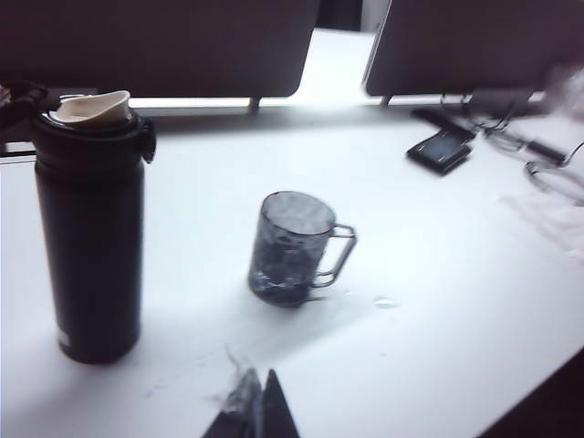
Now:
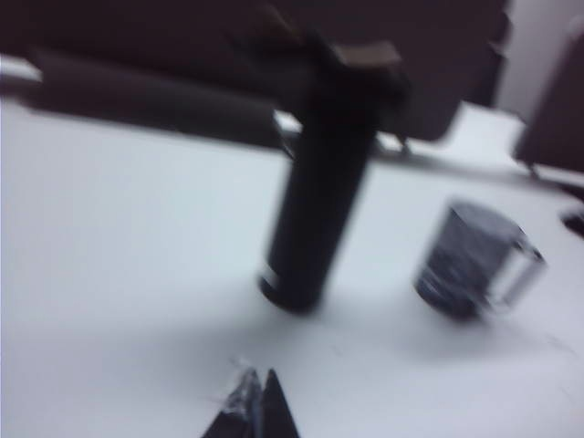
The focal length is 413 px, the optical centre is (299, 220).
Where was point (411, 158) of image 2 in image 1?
[261, 112]
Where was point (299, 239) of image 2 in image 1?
[79, 299]
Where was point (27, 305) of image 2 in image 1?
out of view
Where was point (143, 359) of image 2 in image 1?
out of view
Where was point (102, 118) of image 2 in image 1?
out of view
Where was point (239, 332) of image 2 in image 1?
[37, 414]
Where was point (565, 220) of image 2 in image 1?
[408, 153]
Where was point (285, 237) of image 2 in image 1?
[64, 299]
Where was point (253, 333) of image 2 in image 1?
[54, 409]
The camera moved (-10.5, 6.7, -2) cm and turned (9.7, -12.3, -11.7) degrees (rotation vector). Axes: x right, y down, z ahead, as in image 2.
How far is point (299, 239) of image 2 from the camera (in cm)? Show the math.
Same point in image 1: (79, 299)
Lens distortion: small
Without the rotation = (79, 299) rotated by (-9.7, 12.3, 11.7) degrees = (159, 328)
Disparity in x = 159 − 299 = -140 px
Pixels from centre = 159 − 299 = -140 px
Depth = (focal length × move right − pixels from centre × move ahead) / disparity = (413 × (-10.5) − (-140) × (-2)) / (-140) = (-4336.5 − 280) / (-140) = -4616.5 / (-140) = 33.0 cm
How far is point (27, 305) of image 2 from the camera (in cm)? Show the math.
Same point in image 1: out of view, so can't triangulate
Depth ≈ 29.3 cm
